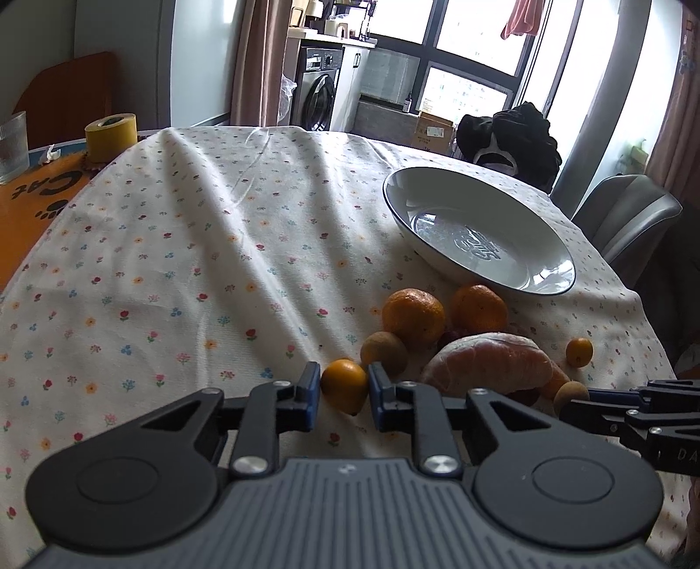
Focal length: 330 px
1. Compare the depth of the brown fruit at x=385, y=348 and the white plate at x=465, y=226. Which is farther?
That would be the white plate.
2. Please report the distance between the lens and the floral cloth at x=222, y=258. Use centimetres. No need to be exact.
Maybe 23 cm.
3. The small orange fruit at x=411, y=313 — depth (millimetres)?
188 mm, roughly.
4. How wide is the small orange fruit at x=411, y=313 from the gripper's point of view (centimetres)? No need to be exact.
My estimate is 4 cm.
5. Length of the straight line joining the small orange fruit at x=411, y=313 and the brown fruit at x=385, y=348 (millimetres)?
Approximately 27 mm.
